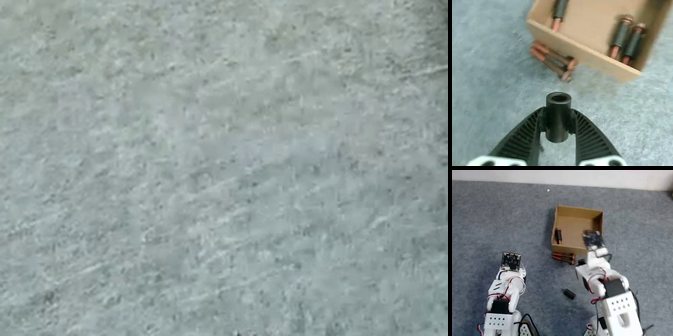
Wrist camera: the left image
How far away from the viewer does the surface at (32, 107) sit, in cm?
Approximately 26.4 cm.

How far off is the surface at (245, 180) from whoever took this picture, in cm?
Somewhere near 22.5 cm.

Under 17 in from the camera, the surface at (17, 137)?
yep

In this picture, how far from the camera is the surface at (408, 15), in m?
About 0.255 m from the camera.

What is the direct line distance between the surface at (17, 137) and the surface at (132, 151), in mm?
It's about 43 mm.

